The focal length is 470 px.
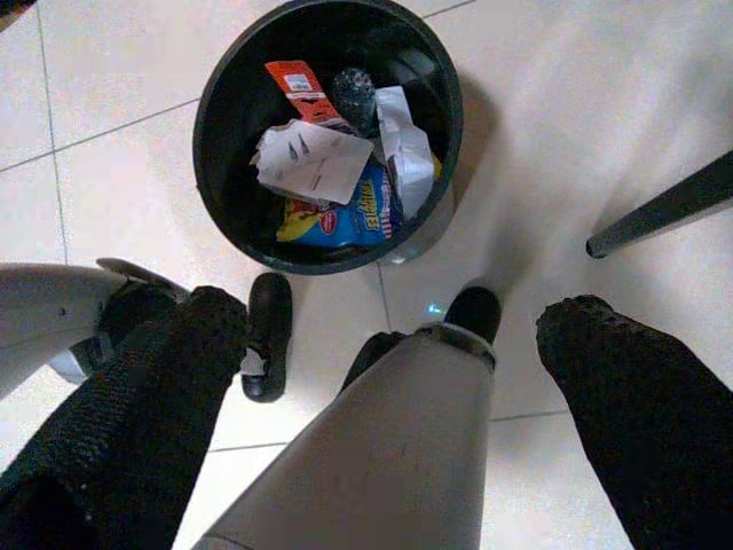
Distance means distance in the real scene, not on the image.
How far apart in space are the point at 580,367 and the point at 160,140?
74.8cm

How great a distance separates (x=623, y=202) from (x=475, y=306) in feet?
0.703

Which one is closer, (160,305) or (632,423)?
(632,423)

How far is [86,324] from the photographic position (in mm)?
333

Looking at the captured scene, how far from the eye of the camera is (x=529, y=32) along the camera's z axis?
576 millimetres

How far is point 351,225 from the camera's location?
523mm

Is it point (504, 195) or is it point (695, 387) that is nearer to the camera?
point (695, 387)

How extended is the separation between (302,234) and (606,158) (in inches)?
14.54

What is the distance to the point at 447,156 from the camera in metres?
0.419

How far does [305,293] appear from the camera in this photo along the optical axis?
65.1 centimetres

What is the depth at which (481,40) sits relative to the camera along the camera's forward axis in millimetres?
587

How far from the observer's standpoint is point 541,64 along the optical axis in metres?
0.572

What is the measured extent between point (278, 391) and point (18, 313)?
401 mm

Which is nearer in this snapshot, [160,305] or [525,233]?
[160,305]

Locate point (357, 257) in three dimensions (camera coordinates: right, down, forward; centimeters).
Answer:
(-0.8, -1.1, 41.6)

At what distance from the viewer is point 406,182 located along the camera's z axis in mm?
485

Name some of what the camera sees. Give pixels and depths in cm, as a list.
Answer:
- bright snack packet (356, 213): 52.4 cm

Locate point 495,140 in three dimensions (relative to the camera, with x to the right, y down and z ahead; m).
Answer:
(0.162, -0.163, 0.587)
